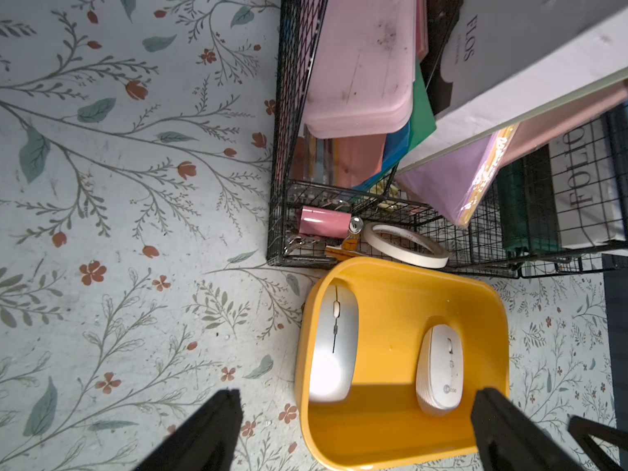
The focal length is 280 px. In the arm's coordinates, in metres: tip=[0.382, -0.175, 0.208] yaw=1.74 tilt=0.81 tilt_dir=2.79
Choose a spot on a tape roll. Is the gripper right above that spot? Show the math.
Tape roll: pixel (431, 260)
Where the gripper would land: (257, 342)
Offset right in the picture ≈ 0.140 m
Offset up in the picture ≈ 0.070 m
Picture right, in the arm's axes = (cos(yaw), sin(yaw)) = (cos(1.74), sin(1.74)) = (-0.168, 0.986)
Picture up, in the arm's axes = (-sin(yaw), cos(yaw)) = (-0.986, -0.168)
Move = offset right × picture right + offset up × picture up = 0.140 × (-0.168, 0.986) + 0.070 × (-0.986, -0.168) = (-0.093, 0.126) m
New position = tip + move = (0.382, -0.175) + (-0.093, 0.126) = (0.289, -0.049) m
Length of the move = √((-0.093)² + 0.126²) = 0.157 m
Lined up (within 0.02 m)? 0.157 ≥ 0.02, so no
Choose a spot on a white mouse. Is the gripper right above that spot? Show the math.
White mouse: pixel (439, 370)
Where the gripper would land: (257, 342)
Offset right in the picture ≈ 0.197 m
Offset up in the picture ≈ -0.036 m
Picture right, in the arm's axes = (cos(yaw), sin(yaw)) = (cos(1.74), sin(1.74)) = (-0.168, 0.986)
Picture up, in the arm's axes = (-sin(yaw), cos(yaw)) = (-0.986, -0.168)
Move = offset right × picture right + offset up × picture up = 0.197 × (-0.168, 0.986) + (-0.036) × (-0.986, -0.168) = (0.002, 0.200) m
New position = tip + move = (0.382, -0.175) + (0.002, 0.200) = (0.384, 0.025) m
Length of the move = √(0.002² + 0.200²) = 0.200 m
Lined up (within 0.02 m)? 0.200 ≥ 0.02, so no
